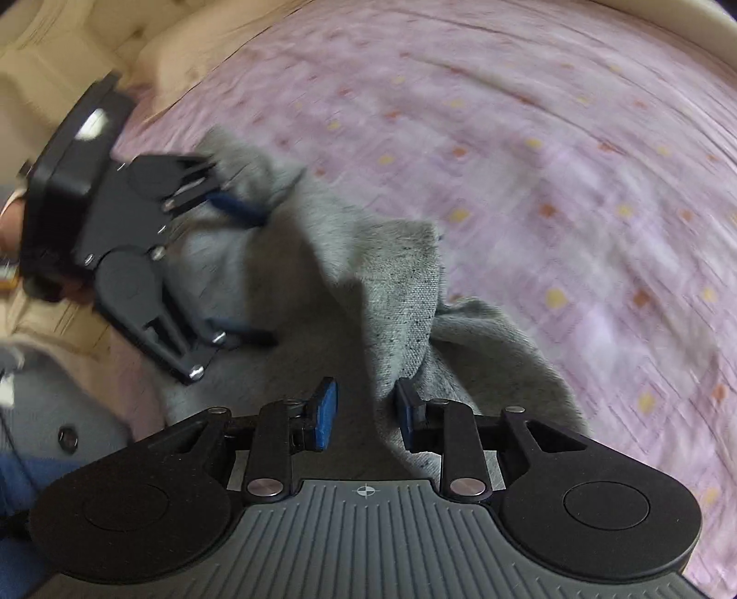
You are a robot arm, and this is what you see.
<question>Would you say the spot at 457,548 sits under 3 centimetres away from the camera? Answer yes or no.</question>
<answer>No.</answer>
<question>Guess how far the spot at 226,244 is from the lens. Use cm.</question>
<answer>About 26.0 centimetres.</answer>
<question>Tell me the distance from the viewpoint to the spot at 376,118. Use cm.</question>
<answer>About 30.3 centimetres.</answer>
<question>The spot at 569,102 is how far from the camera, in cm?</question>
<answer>About 23.8 centimetres.</answer>
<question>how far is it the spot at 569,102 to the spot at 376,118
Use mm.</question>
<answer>About 194 millimetres.</answer>
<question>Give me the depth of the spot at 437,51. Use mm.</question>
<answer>About 319 millimetres.</answer>
